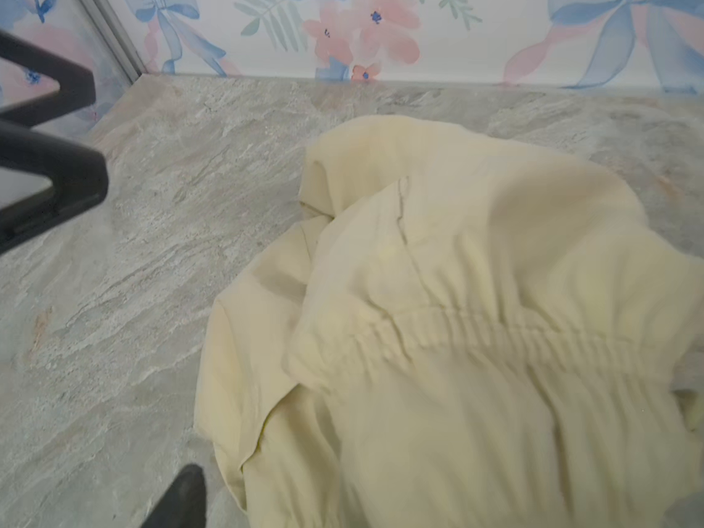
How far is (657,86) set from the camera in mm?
423

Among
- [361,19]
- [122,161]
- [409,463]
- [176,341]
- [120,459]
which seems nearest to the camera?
[409,463]

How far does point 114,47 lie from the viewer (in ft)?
2.030

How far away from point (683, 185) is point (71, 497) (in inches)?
20.25

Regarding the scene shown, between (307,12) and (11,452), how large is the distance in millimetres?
520

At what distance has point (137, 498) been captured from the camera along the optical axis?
289mm

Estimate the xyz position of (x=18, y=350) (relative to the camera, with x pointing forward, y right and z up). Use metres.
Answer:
(0.383, -0.336, -0.081)

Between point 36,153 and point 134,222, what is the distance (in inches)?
15.18

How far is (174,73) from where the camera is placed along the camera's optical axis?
2.140ft

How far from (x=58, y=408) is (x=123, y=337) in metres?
0.075

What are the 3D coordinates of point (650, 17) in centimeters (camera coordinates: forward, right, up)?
(38.5, 25.4, 20.0)

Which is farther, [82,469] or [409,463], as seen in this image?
[82,469]

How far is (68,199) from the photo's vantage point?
11.2cm

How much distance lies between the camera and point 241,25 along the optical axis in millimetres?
535

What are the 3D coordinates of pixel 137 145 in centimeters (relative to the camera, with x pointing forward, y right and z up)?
(53.2, -29.5, 15.2)

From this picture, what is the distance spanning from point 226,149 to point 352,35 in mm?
198

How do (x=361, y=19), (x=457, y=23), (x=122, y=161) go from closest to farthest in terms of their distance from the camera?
1. (x=457, y=23)
2. (x=361, y=19)
3. (x=122, y=161)

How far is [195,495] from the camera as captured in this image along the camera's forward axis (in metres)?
0.083

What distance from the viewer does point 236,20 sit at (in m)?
0.532

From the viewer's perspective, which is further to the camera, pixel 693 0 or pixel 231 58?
pixel 231 58

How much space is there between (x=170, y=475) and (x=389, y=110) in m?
0.389

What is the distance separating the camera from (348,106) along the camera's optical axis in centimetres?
48.2

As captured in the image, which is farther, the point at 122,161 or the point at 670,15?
the point at 122,161
